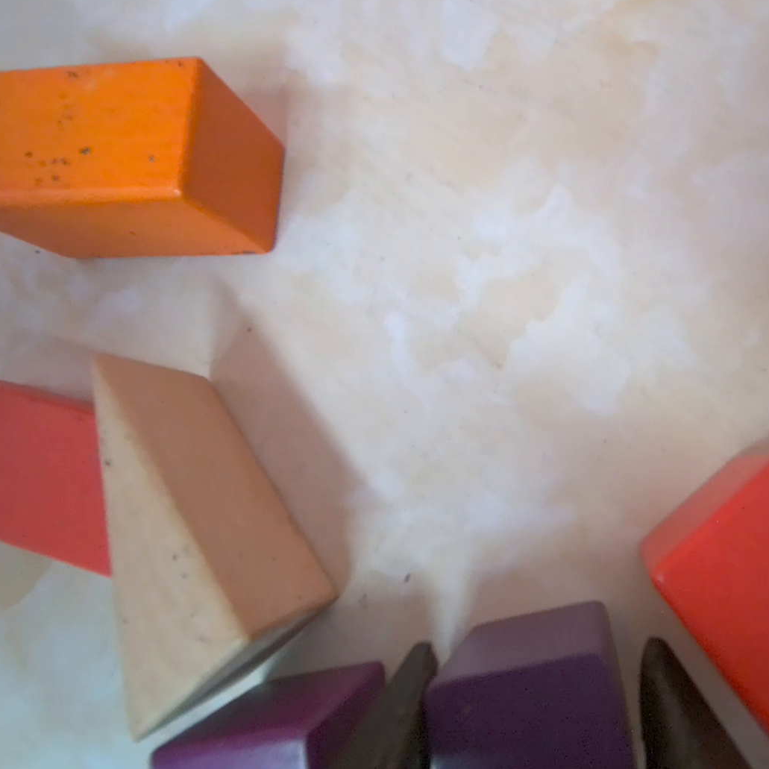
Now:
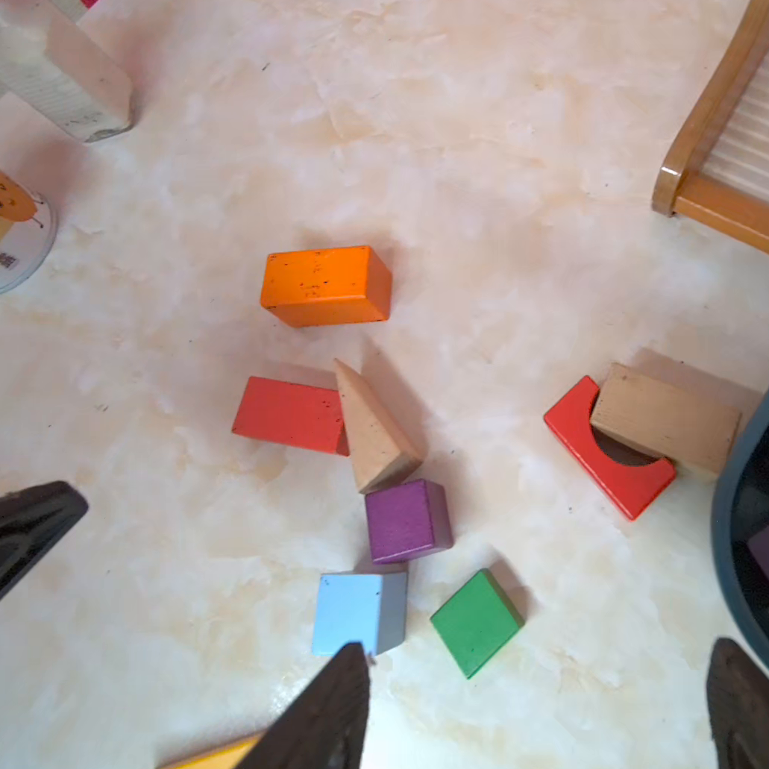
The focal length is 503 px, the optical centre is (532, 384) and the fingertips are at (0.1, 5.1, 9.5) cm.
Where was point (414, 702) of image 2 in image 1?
out of view
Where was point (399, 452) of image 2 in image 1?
[244, 636]
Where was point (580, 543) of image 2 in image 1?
out of view
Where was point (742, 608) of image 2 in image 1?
out of view
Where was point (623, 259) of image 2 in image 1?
out of view
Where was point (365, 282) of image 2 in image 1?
[184, 156]
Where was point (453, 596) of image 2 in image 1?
out of view
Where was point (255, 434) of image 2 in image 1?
out of view
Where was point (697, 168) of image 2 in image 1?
out of view
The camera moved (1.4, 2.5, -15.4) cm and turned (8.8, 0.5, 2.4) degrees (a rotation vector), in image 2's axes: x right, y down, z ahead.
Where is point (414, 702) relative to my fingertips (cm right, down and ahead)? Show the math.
Match in image 1: out of view, so can't triangulate
Depth by eye ~ 22.7 cm
Right of the camera ~ -5.4 cm
Down from the camera ~ 13.4 cm
From the fingertips = (right, down, depth) - fingertips = (-5.4, 13.4, 22.7) - (0.1, 5.1, 9.5) = (-5.5, 8.3, 13.2) cm
Would the fingertips close on that exact spot? no
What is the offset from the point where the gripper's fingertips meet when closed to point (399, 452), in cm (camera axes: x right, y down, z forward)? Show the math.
Match in image 1: (244, 636)
Lens distortion: small
Without the rotation = (244, 636) rotated by (-8.8, -0.5, -2.4) degrees = (223, 757)
Parallax in y = 757 - 452 = 305 px
Pixels from centre = 757 - 384 = 373 px
Depth = (focal length * move down - pixels from centre * move ahead) / parallax = (503 * 2.5 - 373 * (-15.4)) / 305 = (1257.5 - (-5744.2)) / 305 = 7001.7 / 305 = 23.0 cm
Right of the camera ~ -6.1 cm
Down from the camera ~ 2.9 cm
From the fingertips = (right, down, depth) - fingertips = (-6.1, 2.9, 23.0) - (0.1, 5.1, 9.5) = (-6.2, -2.2, 13.5) cm
Would the fingertips close on that exact spot? no
